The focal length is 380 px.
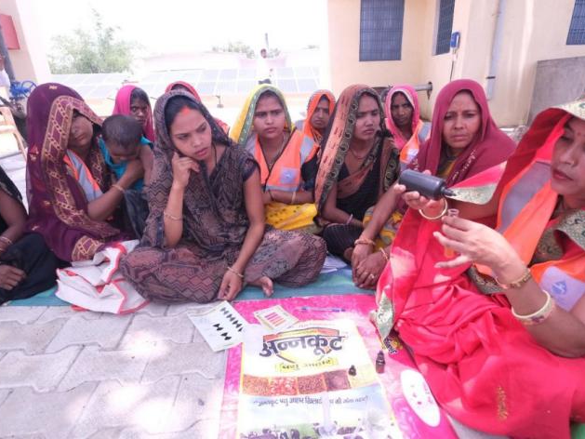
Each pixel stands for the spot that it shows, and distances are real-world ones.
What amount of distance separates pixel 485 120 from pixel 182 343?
6.41 feet

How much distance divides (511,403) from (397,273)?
70 centimetres

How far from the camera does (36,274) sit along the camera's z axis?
2428mm

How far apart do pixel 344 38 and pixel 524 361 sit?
32.3 feet

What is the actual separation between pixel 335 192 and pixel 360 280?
2.30 feet

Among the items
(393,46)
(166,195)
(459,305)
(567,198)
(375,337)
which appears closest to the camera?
(567,198)

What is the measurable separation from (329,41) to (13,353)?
9612mm

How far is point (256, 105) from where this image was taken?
9.07ft

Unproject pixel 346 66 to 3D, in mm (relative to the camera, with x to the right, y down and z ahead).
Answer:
(1410, -4002, 9910)

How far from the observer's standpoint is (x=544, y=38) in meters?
7.15

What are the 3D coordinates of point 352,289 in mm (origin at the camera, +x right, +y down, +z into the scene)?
(363, 428, 2312)

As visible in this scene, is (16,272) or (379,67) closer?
(16,272)

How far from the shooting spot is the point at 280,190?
2.73m

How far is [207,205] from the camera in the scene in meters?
2.36

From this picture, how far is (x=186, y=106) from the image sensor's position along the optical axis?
2070 millimetres

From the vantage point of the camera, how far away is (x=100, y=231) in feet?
8.42

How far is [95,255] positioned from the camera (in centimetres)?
245

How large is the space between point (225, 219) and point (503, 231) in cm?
155

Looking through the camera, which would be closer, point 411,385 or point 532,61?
point 411,385

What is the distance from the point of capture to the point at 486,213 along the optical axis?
1.69 metres

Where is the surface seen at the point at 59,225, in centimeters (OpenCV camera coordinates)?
(-153, 4, 250)

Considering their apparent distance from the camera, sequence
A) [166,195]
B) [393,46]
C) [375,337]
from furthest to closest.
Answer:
[393,46], [166,195], [375,337]
